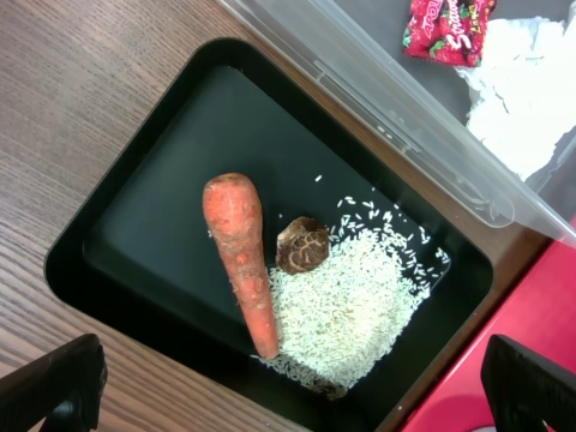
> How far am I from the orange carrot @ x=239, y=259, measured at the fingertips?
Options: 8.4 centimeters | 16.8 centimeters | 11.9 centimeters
16.8 centimeters
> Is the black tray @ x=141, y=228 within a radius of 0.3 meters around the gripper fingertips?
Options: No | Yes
Yes
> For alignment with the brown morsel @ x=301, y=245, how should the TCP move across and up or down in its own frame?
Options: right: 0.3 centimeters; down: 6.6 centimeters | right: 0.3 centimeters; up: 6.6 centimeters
right: 0.3 centimeters; down: 6.6 centimeters
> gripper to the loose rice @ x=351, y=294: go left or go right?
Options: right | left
right
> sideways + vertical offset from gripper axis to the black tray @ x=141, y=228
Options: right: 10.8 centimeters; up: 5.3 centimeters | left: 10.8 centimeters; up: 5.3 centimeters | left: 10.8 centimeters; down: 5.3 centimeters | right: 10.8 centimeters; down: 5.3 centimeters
left: 10.8 centimeters; down: 5.3 centimeters
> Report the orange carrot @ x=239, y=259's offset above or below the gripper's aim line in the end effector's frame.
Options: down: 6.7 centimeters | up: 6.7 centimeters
down: 6.7 centimeters
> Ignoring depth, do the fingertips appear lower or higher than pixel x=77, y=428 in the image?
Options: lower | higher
higher
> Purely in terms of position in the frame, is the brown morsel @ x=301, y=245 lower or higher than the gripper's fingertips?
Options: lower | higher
higher
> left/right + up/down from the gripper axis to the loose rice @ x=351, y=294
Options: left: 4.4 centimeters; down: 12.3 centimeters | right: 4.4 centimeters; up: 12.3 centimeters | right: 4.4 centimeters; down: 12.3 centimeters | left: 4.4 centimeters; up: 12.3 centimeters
right: 4.4 centimeters; down: 12.3 centimeters
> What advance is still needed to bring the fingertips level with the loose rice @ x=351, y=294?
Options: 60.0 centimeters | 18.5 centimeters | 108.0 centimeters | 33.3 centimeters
18.5 centimeters
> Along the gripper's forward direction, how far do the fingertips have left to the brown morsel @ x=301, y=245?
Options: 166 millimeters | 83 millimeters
166 millimeters
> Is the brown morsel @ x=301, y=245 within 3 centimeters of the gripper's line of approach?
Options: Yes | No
No
